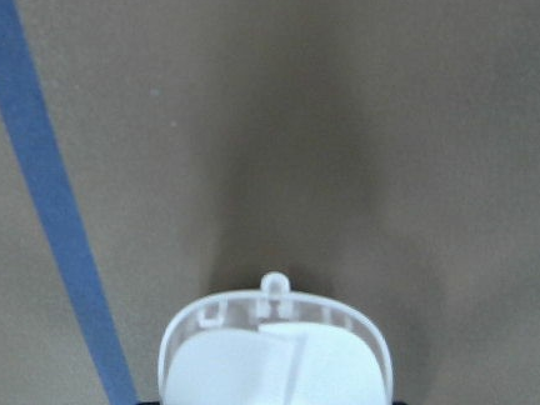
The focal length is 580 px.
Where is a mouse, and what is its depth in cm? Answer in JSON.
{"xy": [271, 371], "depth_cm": 12.9}
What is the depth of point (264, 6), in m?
0.109
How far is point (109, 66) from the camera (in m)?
0.120
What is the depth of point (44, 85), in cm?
12.5
